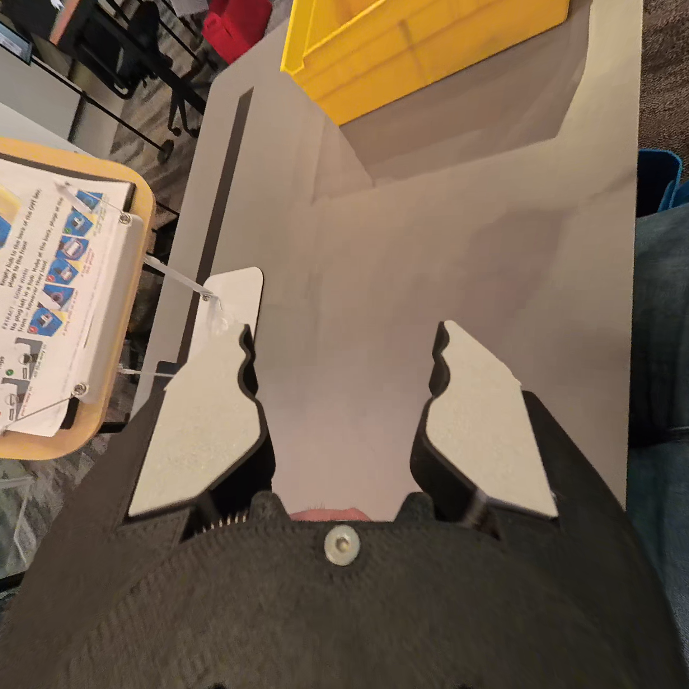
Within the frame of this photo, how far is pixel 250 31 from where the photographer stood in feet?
6.596

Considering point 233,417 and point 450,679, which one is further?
point 233,417

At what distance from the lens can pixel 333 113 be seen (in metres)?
0.398

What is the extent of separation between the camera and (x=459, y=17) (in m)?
0.274

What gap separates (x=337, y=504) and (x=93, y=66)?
316.9 centimetres

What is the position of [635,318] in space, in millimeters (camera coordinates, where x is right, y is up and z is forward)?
(254, 22, 252)

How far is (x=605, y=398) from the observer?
208 mm

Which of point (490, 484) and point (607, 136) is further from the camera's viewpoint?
point (607, 136)

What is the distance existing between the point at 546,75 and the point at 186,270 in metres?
0.617

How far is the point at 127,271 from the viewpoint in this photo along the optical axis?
0.326 meters

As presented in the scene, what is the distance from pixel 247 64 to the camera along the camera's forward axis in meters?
0.617

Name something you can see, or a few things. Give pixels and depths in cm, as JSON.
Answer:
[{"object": "yellow bin", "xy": [428, 56], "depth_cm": 31.1}, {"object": "bare grey table", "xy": [410, 242], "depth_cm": 32.0}, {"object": "wood-framed instruction sheet", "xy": [56, 279], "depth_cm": 31.2}]

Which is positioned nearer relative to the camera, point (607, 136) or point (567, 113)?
point (607, 136)

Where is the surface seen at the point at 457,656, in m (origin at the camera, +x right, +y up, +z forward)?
(0.015, -0.041, 0.038)

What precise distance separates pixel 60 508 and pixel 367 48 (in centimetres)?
367.8

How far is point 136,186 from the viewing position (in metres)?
0.347

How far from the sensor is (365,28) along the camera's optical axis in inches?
11.35

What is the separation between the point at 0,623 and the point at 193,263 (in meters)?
4.012
